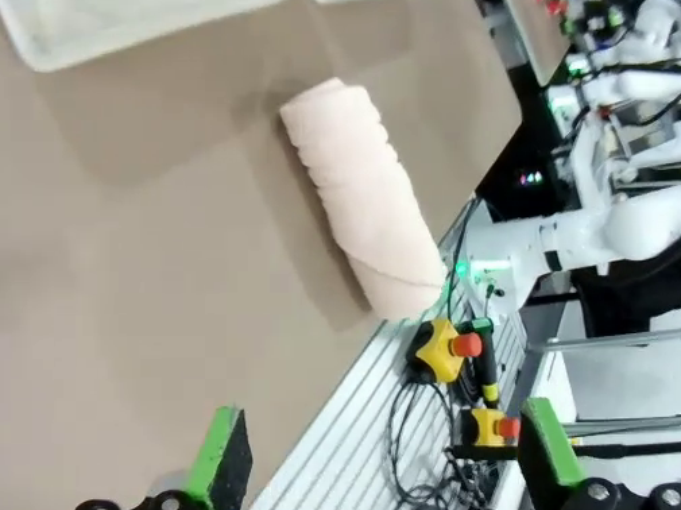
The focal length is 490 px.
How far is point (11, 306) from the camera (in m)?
0.212
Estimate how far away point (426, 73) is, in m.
0.631
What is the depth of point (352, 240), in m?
0.408
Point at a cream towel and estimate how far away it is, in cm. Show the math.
Position in the image: (364, 197)
Opposite edges: (317, 86), (419, 314)
Size in the image = √((419 - 317)² + (314 - 86)²) = 250 px
Actual size ≈ 21.2 cm
Distance from the camera = focal length · actual size / size in the image = 490 · 21.2 / 250 = 41.6 cm
